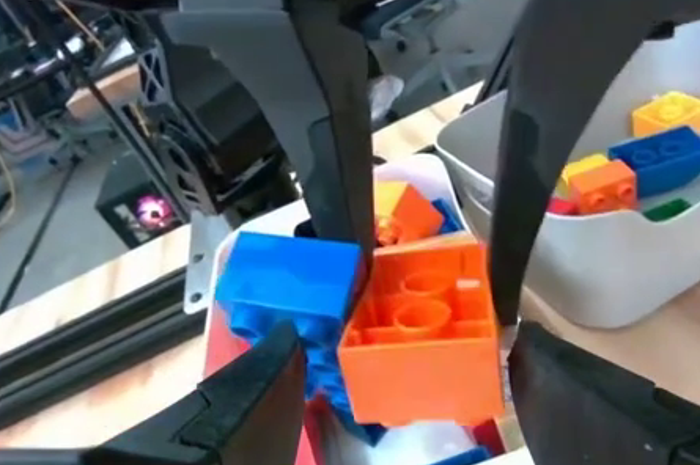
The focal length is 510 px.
(1) Hit the blue block at column 666, row 156 sideways toward the farthest side edge of the frame. Which way is that, right or left?
Solution: left
(2) With focus locked on the blue block at column 666, row 156, does the orange block at column 419, row 344 sit behind the focus or in front of the focus?
Solution: in front of the focus
(3) Which of the orange block at column 419, row 344 or the blue block at column 666, row 156 could be slid left, as the camera sees it, without getting any closer to the other?
Solution: the orange block
